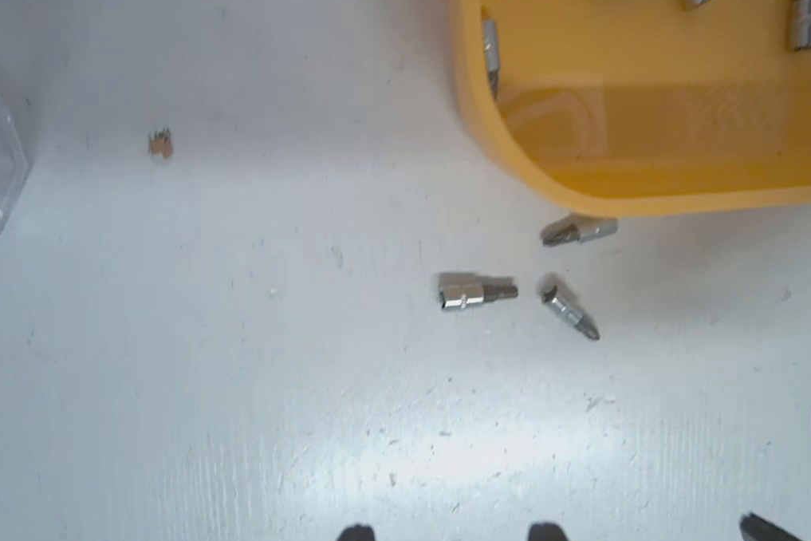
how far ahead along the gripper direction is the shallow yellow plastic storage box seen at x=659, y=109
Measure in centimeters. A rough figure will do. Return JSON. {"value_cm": 18}
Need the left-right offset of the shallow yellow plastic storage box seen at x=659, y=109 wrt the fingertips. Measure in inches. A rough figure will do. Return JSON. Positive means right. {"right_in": 5}
